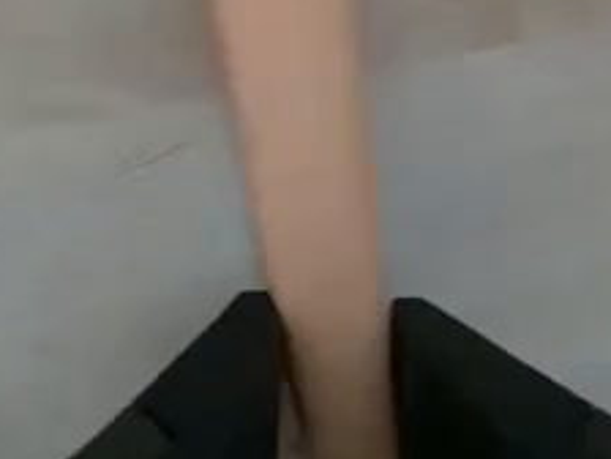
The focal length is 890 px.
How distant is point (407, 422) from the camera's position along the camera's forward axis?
9.2 cm

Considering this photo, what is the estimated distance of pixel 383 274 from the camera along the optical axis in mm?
106

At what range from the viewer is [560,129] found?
11.1 centimetres

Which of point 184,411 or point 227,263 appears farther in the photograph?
point 227,263

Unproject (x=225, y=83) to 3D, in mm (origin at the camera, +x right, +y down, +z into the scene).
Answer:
(-10, -18, 107)

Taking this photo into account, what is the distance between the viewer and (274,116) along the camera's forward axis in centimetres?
10.4

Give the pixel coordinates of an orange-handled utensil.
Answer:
(274, 12)

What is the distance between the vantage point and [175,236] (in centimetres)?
10.5

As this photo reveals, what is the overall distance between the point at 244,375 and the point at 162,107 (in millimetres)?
39

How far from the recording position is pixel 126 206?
105 mm

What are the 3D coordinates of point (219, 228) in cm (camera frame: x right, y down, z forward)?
(-1.0, 0.0, 10.5)

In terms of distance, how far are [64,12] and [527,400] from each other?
7.1cm

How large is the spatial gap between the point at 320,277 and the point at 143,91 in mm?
31

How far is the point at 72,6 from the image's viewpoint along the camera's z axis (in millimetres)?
108

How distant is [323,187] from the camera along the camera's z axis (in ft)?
0.342

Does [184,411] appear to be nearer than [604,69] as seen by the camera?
Yes

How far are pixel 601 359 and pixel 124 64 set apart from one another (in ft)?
0.221
